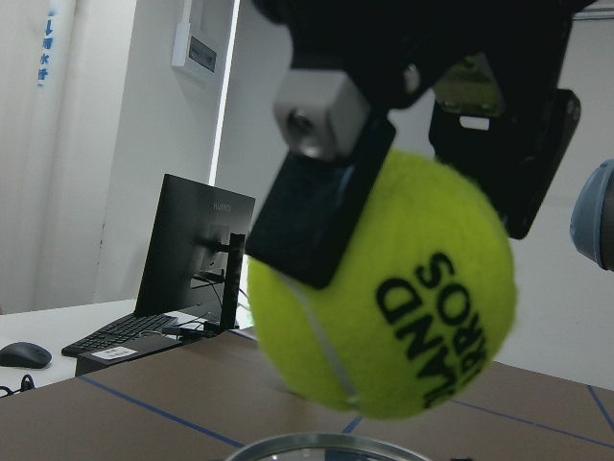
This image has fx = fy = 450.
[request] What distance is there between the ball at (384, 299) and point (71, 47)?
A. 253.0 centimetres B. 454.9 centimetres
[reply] A
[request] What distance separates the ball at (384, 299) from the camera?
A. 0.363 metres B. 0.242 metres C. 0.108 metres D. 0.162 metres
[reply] C
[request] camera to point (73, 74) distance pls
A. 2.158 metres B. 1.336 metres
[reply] A
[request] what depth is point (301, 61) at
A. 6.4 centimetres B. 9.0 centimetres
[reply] B
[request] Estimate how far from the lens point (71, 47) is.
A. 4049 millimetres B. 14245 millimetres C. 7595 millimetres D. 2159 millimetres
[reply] D
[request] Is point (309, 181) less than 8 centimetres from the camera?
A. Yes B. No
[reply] B
